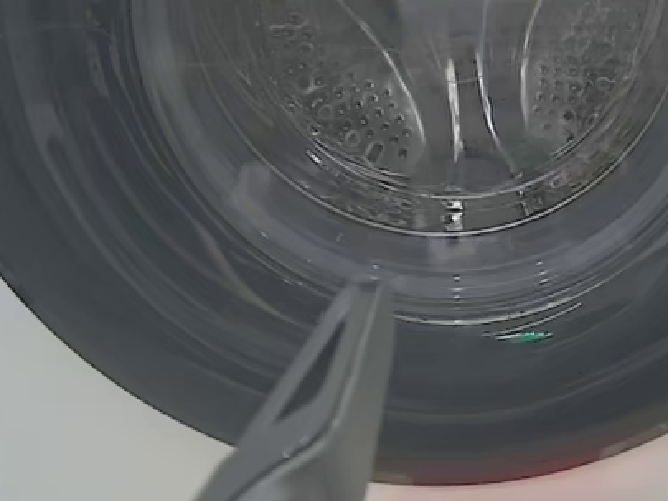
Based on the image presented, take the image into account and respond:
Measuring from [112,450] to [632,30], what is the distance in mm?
353

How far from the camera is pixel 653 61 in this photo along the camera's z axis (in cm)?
37.5

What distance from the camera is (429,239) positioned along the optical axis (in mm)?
446

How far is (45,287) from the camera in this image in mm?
395

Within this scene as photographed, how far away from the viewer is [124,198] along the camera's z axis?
1.296 feet

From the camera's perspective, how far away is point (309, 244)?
1.426ft

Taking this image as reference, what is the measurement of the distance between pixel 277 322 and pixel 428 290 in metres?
0.079

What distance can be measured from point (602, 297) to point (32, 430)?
0.307 meters

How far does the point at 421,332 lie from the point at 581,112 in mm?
140

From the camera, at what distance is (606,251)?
0.404 m

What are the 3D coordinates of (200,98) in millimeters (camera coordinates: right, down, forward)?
(-61, -72, 404)

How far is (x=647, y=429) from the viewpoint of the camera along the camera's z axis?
15.69 inches

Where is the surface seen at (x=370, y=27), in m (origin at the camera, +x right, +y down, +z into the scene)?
(0.018, -0.110, 0.399)

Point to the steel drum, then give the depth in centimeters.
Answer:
(452, 81), 40.9 centimeters

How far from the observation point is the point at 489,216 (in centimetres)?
43.6
